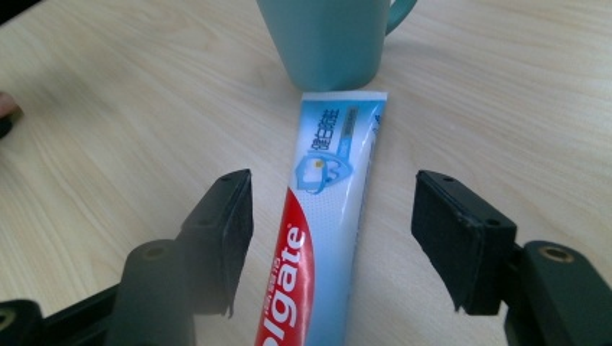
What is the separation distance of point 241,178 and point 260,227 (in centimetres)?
9.5

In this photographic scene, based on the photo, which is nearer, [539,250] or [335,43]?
[539,250]

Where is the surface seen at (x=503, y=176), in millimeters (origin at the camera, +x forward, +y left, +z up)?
(175, -111, -2)

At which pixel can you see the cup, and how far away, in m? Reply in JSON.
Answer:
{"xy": [328, 38], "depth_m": 0.179}

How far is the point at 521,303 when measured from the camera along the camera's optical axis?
65mm

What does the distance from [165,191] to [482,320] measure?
7.76 inches

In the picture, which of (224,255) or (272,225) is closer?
(224,255)

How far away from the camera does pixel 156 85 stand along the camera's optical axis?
0.271m

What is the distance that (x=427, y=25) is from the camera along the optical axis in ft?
0.815

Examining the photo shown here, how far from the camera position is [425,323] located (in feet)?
0.479

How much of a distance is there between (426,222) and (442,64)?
17.3 cm

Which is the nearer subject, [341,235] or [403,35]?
[341,235]

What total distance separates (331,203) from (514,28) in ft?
0.661

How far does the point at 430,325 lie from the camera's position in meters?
0.145

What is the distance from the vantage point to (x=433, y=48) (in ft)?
0.768

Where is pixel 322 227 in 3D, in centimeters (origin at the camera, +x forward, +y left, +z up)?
(14.9, -0.8, -2.6)

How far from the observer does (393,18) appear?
0.723ft

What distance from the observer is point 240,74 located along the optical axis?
25.8 centimetres

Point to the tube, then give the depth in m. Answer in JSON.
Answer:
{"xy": [322, 232], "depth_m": 0.148}
